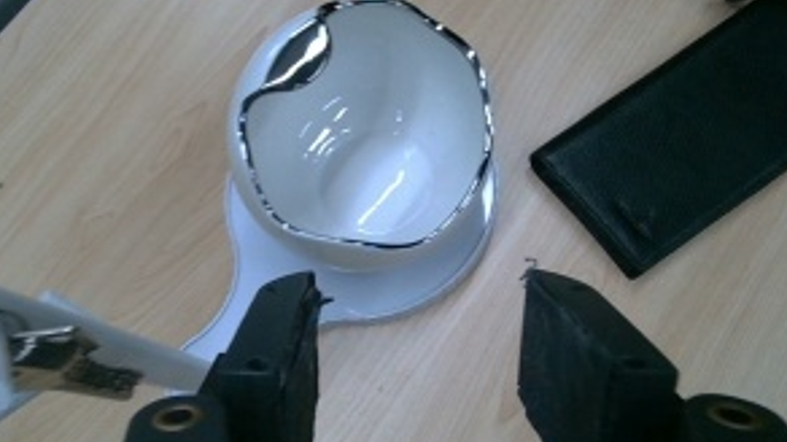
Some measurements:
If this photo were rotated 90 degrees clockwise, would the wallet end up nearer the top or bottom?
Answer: Bottom.
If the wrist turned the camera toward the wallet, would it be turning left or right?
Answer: Right.
